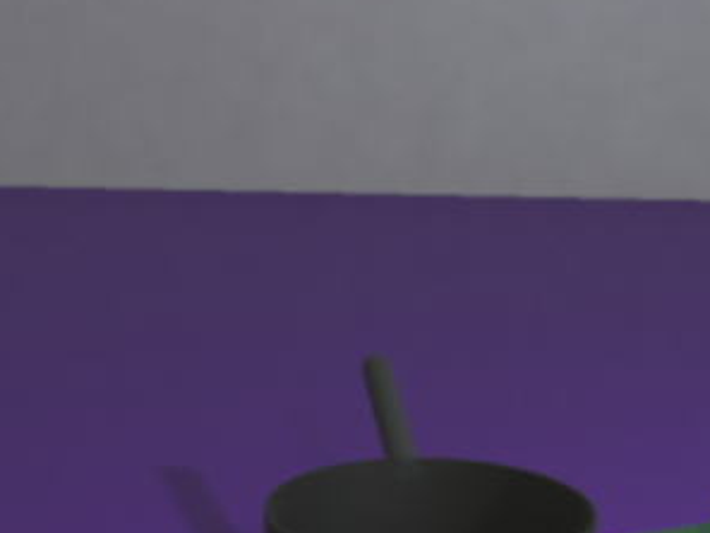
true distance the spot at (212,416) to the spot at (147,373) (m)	0.19
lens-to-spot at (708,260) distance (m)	2.48
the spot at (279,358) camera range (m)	1.78
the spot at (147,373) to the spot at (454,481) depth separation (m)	0.68
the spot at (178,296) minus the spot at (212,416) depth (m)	0.58
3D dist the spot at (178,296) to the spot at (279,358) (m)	0.38
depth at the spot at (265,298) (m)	2.12
